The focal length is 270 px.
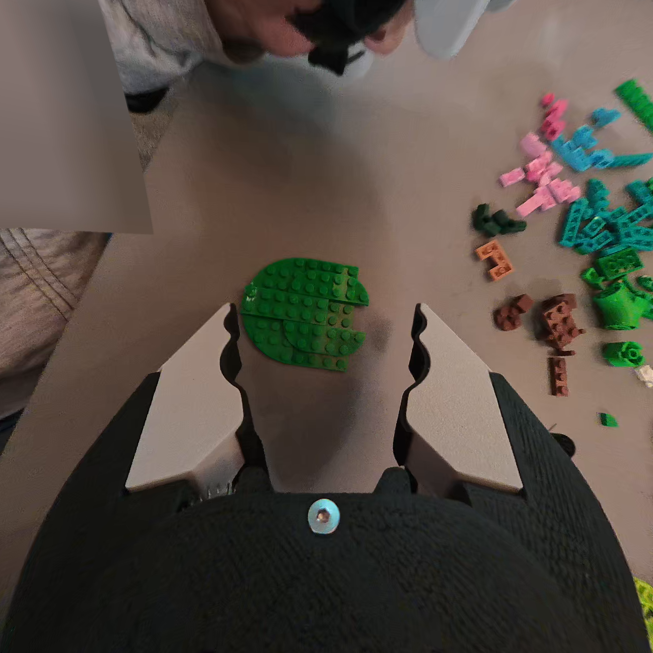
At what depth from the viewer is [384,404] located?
16.1 centimetres

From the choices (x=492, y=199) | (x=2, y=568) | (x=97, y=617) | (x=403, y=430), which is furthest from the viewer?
(x=492, y=199)

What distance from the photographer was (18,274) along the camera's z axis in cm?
19.8

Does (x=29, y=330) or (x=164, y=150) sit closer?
(x=164, y=150)

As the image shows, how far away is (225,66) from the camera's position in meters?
0.185

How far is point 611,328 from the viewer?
0.598 ft

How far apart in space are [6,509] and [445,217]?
289 mm

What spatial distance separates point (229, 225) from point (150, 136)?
82mm

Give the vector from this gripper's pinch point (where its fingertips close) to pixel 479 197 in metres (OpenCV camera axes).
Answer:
(0.107, -0.077, 0.038)

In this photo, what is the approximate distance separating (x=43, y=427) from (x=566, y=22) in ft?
1.535

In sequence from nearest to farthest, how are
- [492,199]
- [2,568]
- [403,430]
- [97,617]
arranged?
[97,617], [403,430], [2,568], [492,199]

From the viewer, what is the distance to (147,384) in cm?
8.3

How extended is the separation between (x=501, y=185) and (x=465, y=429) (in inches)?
7.84

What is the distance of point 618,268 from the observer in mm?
189

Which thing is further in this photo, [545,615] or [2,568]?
[2,568]

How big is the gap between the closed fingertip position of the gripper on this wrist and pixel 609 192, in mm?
236

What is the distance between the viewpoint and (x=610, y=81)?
0.223m

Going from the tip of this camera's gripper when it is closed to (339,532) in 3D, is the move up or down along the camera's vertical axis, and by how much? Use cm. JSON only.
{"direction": "down", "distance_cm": 5.0}

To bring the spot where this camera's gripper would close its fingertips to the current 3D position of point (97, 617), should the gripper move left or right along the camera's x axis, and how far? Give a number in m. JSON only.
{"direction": "left", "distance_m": 0.033}

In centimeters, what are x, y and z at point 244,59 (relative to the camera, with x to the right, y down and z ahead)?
(-5.1, -16.4, 16.9)

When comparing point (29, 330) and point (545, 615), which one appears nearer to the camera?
point (545, 615)

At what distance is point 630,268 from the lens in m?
0.191

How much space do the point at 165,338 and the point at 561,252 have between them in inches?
10.38

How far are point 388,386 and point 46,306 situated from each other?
263mm

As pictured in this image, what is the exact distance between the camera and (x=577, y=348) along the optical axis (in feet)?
0.594

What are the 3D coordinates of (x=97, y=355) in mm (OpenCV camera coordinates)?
(-123, 16, 147)

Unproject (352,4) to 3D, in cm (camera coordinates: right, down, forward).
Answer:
(0.9, -11.2, 9.5)
